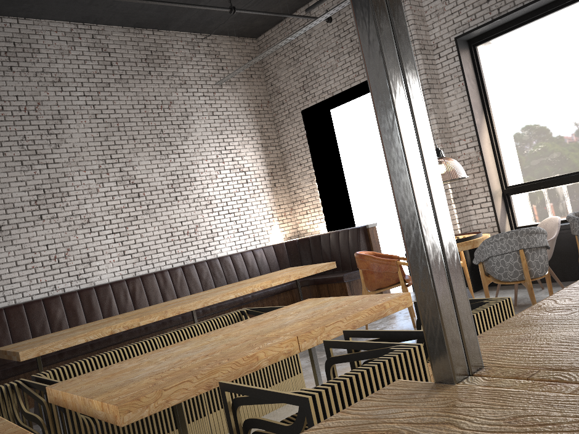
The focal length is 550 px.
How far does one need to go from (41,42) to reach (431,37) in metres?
5.47

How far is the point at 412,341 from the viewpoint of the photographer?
5.32 m

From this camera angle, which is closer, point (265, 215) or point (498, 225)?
point (498, 225)

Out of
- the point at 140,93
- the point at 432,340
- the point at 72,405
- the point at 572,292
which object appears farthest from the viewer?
the point at 140,93

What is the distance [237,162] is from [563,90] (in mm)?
5205

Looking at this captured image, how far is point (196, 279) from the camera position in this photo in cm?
811

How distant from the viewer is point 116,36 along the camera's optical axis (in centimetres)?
847

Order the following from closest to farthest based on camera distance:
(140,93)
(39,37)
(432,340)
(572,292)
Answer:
(432,340) < (572,292) < (39,37) < (140,93)

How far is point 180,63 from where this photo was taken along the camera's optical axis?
9.13m

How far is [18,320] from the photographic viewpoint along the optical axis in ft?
21.4

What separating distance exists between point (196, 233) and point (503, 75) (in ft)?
16.7

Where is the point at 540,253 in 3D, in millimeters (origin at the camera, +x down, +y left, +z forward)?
(324, -2201, 4789)

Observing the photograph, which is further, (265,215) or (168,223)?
(265,215)

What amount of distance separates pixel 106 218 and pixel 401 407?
770 centimetres

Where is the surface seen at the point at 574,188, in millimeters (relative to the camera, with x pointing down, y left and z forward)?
(-348, -3506, 6700)

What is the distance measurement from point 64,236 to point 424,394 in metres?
7.47

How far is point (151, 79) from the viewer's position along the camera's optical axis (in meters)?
8.74

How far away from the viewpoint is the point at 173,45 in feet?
29.9

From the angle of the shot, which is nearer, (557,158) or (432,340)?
(432,340)

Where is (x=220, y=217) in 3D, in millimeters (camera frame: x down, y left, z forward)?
(0, 1153, 9170)

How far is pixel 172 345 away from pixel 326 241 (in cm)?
572

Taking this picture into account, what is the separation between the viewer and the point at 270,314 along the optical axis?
3883mm

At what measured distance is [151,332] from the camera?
7.02 metres
